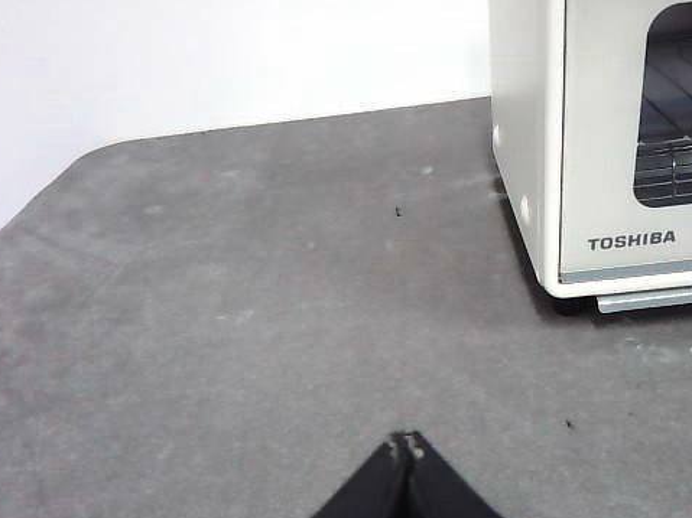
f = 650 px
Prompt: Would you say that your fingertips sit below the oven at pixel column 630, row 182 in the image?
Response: Yes.

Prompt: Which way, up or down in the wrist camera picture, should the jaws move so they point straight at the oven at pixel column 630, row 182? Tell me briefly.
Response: Up.

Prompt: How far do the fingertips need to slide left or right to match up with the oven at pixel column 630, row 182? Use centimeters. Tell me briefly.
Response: Close to 10.3 cm right.

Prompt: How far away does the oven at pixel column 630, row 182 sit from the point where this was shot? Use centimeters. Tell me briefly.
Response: 30.3 cm or so.

